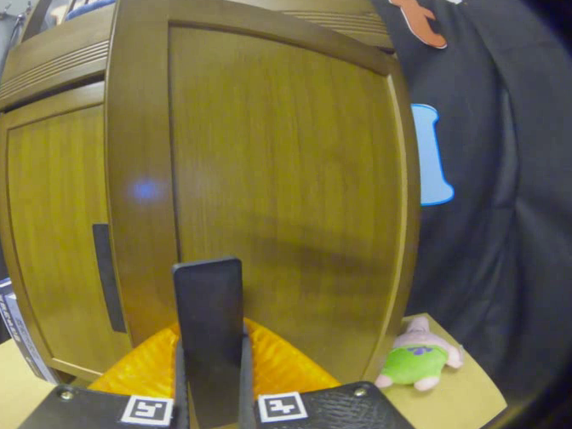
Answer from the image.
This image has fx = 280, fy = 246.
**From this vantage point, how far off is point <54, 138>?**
I'd say 21.8 cm.

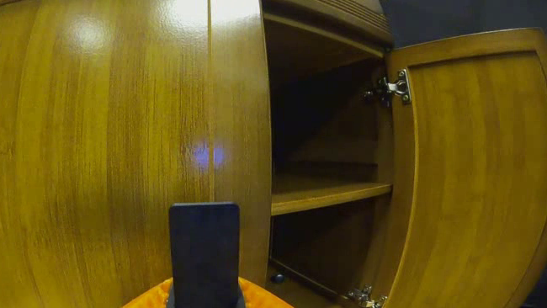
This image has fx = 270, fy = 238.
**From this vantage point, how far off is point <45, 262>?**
I'd say 10.7 cm.

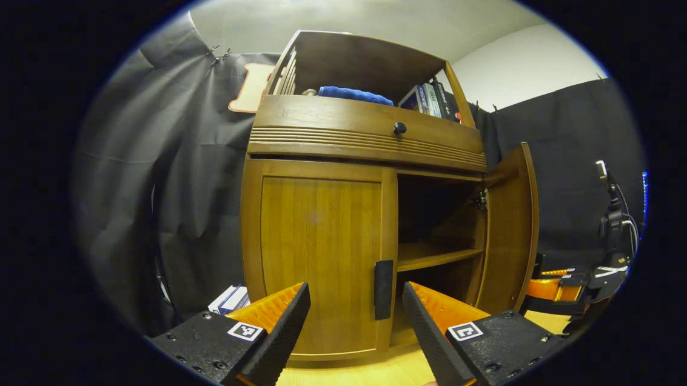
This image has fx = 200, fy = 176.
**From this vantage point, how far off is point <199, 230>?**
I'd say 52.7 cm.

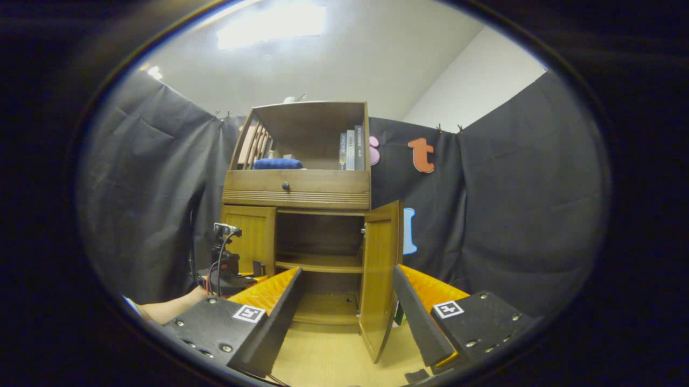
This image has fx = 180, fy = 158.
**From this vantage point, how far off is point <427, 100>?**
I'd say 179.0 cm.

